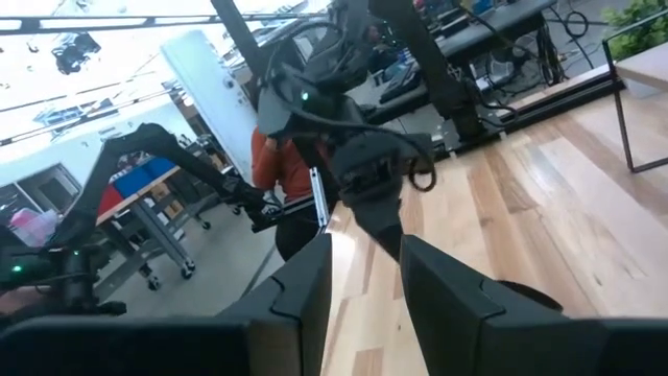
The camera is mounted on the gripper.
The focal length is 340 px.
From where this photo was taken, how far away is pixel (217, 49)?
4.234 meters
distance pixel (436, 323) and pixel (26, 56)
5.092 meters
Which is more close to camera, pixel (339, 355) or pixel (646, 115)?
pixel (339, 355)
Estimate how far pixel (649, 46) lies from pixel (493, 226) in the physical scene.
0.375 meters
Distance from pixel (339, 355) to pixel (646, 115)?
0.593 meters
